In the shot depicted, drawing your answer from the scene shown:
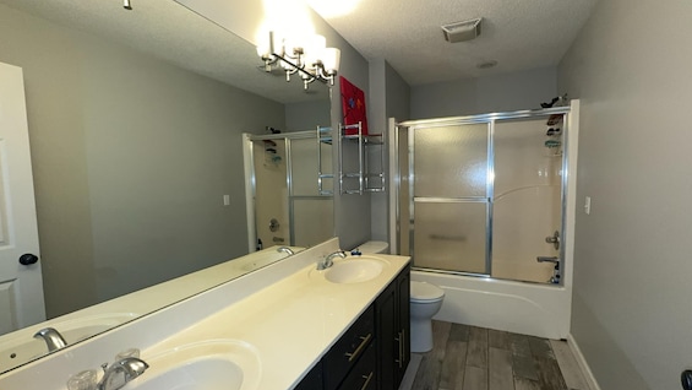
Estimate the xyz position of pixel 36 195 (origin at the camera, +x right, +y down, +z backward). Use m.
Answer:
(-0.83, 0.00, -0.85)

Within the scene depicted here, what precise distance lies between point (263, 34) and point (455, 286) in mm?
2493

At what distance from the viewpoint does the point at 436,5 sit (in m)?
1.92

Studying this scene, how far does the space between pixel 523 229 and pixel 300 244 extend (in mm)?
2669

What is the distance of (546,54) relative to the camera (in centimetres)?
267

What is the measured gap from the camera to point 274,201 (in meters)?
1.68

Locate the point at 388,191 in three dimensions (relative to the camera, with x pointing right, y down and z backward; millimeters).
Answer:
(426, -26, -2883)

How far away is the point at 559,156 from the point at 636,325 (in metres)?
2.05

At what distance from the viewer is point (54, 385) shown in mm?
804

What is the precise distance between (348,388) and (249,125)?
4.03ft

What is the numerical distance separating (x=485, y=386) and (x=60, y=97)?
8.08 ft

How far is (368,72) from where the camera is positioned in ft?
9.21

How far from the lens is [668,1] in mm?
1104

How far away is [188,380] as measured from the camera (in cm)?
91

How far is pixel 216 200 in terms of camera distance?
136 cm

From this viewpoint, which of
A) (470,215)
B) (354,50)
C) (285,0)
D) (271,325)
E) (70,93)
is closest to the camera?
(70,93)

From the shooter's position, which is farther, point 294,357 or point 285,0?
point 285,0

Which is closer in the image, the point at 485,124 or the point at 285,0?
the point at 285,0

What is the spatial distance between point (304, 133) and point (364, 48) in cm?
115

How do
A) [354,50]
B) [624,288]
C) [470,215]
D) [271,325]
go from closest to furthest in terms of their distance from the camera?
[271,325] → [624,288] → [354,50] → [470,215]

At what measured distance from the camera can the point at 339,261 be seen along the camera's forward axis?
201 centimetres

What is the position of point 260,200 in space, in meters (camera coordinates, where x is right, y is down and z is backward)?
(-0.43, 0.03, -1.57)
